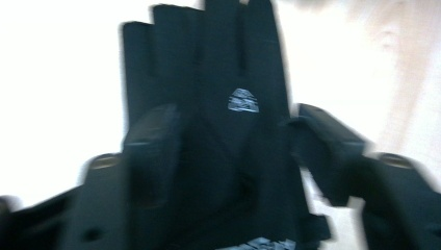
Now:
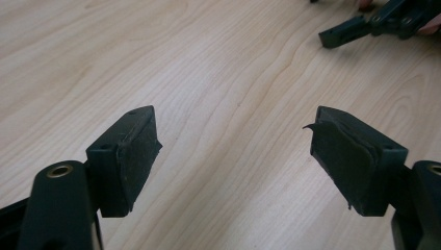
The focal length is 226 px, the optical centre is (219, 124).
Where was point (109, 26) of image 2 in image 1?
out of view
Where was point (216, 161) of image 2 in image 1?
hidden
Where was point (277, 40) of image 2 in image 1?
out of view
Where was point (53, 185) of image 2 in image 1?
on the gripper
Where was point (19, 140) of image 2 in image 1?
out of view
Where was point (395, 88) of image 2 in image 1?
[373, 24]
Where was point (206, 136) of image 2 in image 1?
hidden
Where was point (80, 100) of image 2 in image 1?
out of view
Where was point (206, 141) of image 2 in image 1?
hidden
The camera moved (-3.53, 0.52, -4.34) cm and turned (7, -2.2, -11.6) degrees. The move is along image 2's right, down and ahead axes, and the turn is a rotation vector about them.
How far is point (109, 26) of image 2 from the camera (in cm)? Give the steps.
In image 1: out of view, so can't triangulate
Depth ≈ 22.3 cm
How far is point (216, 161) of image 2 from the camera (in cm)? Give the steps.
In image 1: hidden, so can't triangulate
Depth ≈ 17.8 cm
